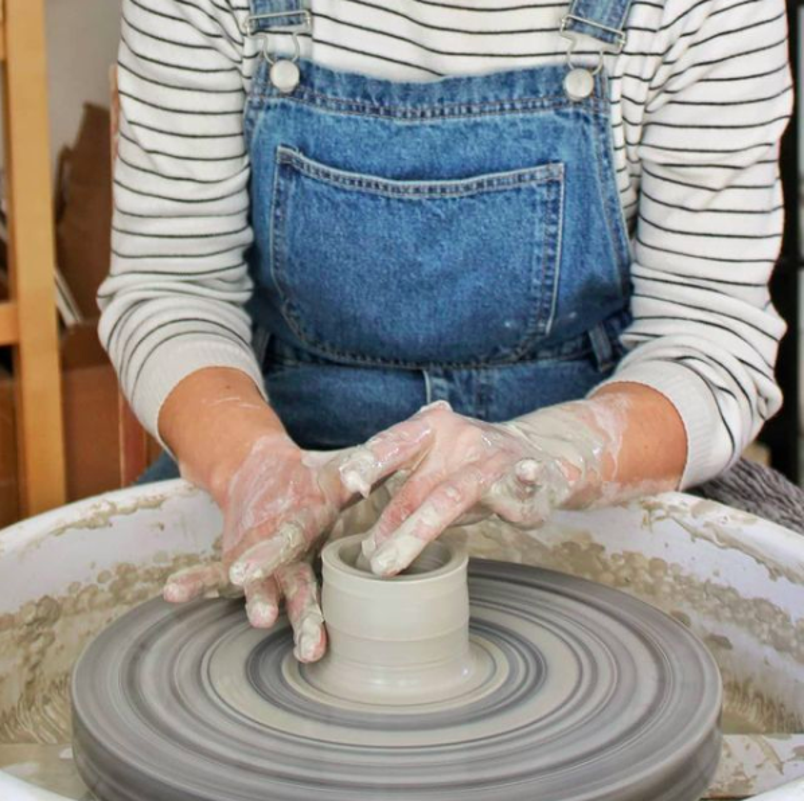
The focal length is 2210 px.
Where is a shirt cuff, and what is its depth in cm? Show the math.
Location: (689, 411)
Edge pixels: (652, 362), (722, 471)
Size in pixels = sqrt((722 - 652)**2 + (471 - 362)**2) = 130 px
Actual size ~ 8.2 cm
Distance from the camera = focal length * actual size / size in pixels = 2210 * 8.2 / 130 = 139.4 cm
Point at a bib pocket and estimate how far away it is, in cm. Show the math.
Location: (416, 261)
Edge pixels: (270, 253), (558, 272)
Size in pixels = sqrt((558 - 270)**2 + (272 - 253)**2) = 289 px
Actual size ~ 18.7 cm
Distance from the camera = focal length * actual size / size in pixels = 2210 * 18.7 / 289 = 143.0 cm
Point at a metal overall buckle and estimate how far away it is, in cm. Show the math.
Location: (585, 74)
Edge pixels: (574, 101), (594, 22)
Size in pixels = sqrt((594 - 574)**2 + (101 - 22)**2) = 81 px
Actual size ~ 5.1 cm
Distance from the camera = focal length * actual size / size in pixels = 2210 * 5.1 / 81 = 139.1 cm
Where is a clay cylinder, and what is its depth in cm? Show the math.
Location: (395, 628)
Edge pixels: (338, 696), (461, 549)
Size in pixels = sqrt((461 - 338)**2 + (696 - 549)**2) = 192 px
Actual size ~ 10.2 cm
Distance from the camera = focal length * actual size / size in pixels = 2210 * 10.2 / 192 = 117.4 cm
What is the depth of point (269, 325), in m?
1.544
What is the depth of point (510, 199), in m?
1.412
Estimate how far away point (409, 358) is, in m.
1.472
